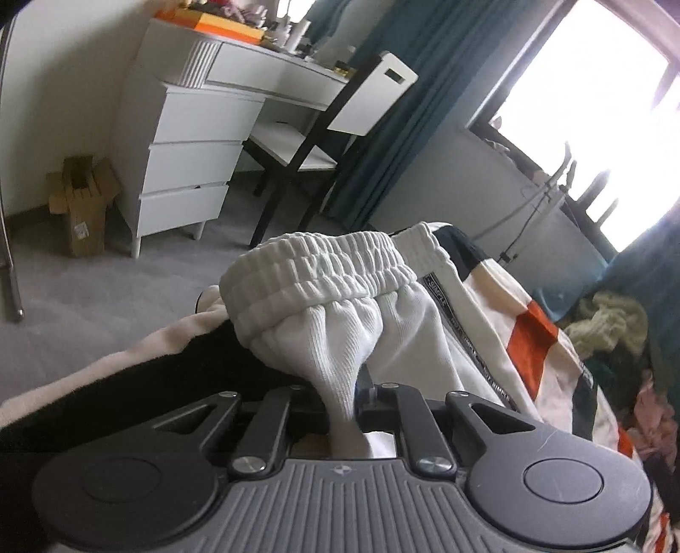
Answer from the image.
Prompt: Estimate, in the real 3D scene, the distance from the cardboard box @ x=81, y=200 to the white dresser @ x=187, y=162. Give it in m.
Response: The distance of the cardboard box @ x=81, y=200 from the white dresser @ x=187, y=162 is about 0.379 m.

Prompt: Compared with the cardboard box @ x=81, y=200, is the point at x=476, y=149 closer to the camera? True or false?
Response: False.

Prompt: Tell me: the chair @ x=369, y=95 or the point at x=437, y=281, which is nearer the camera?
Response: Of the chair @ x=369, y=95 and the point at x=437, y=281, the shallower in depth is the point at x=437, y=281.

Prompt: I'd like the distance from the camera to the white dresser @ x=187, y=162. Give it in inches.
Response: Measured from the camera, the white dresser @ x=187, y=162 is 32.3 in away.

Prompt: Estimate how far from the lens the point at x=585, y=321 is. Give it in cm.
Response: Relative to the camera, the point at x=585, y=321 sits at a depth of 115.7 cm.

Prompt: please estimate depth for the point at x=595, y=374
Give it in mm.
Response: In camera coordinates, the point at x=595, y=374 has a depth of 1003 mm.

